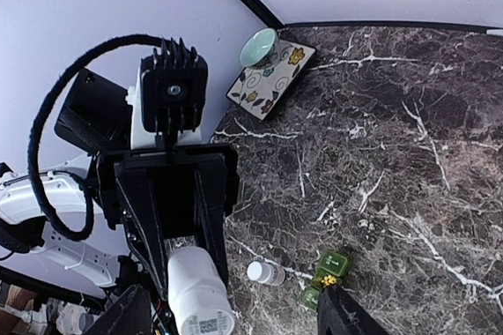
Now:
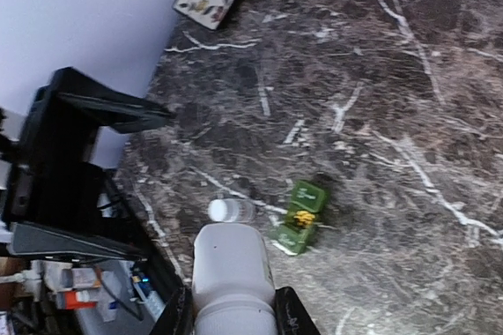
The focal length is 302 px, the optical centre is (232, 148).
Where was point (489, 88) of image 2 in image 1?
[486, 173]
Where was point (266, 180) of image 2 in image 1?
[298, 250]
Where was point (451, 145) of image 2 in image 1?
[454, 221]
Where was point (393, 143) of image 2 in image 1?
[407, 220]
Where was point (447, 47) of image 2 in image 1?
[455, 141]
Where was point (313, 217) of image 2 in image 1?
[336, 280]
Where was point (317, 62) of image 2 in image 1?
[349, 154]
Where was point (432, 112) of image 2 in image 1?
[439, 194]
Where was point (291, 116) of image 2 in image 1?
[324, 198]
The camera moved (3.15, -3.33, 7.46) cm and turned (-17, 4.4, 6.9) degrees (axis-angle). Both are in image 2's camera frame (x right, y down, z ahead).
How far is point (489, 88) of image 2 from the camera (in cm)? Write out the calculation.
Same point in image 1: (486, 173)
Lens distortion: too large to triangulate
Depth by eye: about 23.1 cm
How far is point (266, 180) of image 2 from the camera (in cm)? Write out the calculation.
Same point in image 1: (298, 250)
Lens distortion: too large to triangulate
Depth by eye: about 41.3 cm
